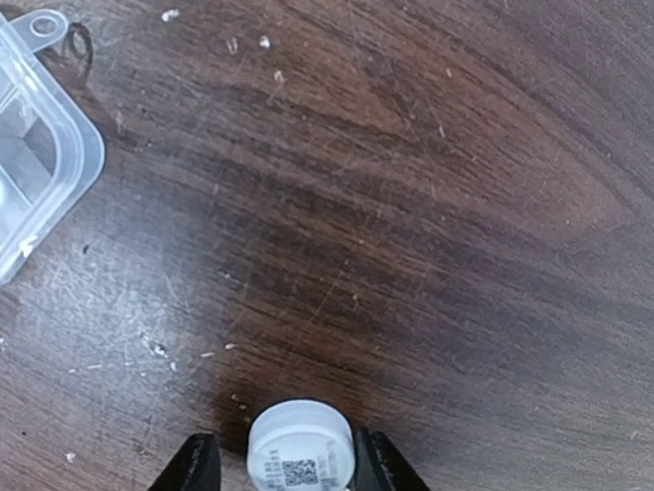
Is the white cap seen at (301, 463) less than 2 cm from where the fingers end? yes
